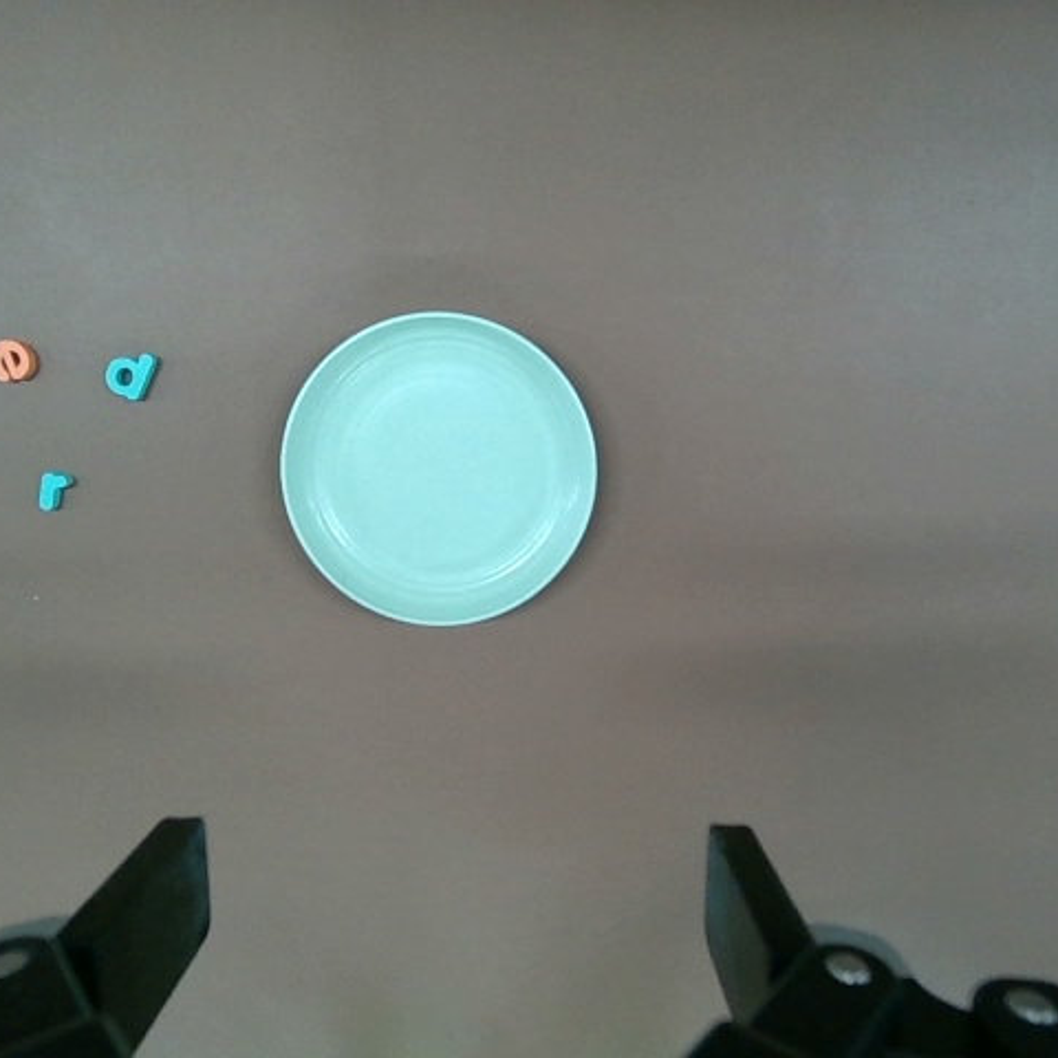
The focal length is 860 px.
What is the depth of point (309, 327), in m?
0.544
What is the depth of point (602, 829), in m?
0.612
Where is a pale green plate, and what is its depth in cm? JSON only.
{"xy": [439, 468], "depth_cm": 55.9}
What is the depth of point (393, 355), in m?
0.539
